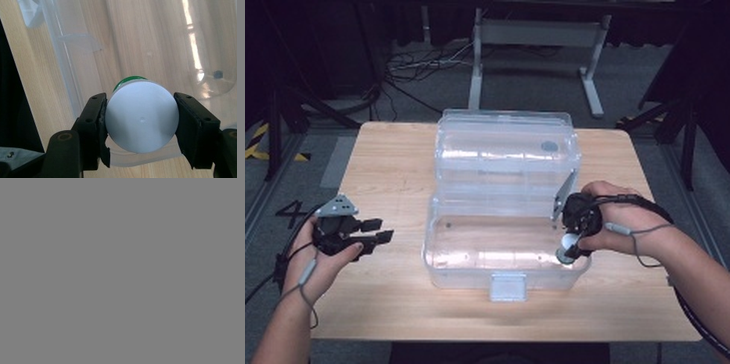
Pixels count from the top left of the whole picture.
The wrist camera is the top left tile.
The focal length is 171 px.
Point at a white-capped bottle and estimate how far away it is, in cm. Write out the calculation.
Pixel: (141, 117)
Opposite edges: (106, 107), (177, 125)
Apparent size = √((177 - 106)² + (125 - 107)²) = 73 px
Physical size ≈ 3.7 cm
Distance from the camera = focal length × physical size / apparent size = 171 × 3.7 / 73 = 8.7 cm
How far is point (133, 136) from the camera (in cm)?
8.7
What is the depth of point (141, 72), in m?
0.216
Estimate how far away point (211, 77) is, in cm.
21.6
